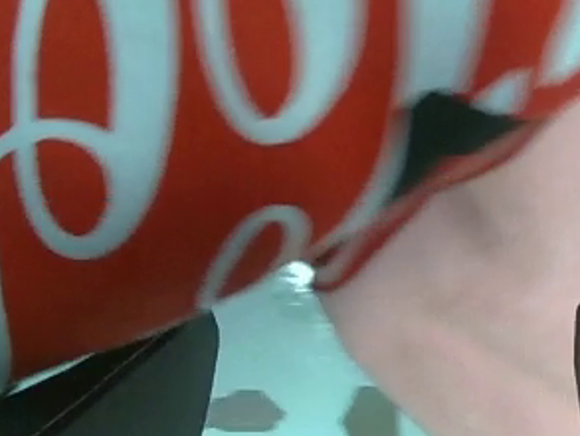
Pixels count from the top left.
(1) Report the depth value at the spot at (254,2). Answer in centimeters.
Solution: about 8.9 cm
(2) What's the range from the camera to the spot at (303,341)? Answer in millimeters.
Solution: about 196 mm
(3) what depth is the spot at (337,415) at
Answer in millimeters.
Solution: about 204 mm
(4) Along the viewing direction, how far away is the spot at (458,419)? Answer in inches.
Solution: about 8.2 in
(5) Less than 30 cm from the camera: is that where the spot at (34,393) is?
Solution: yes
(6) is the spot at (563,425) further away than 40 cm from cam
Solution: no
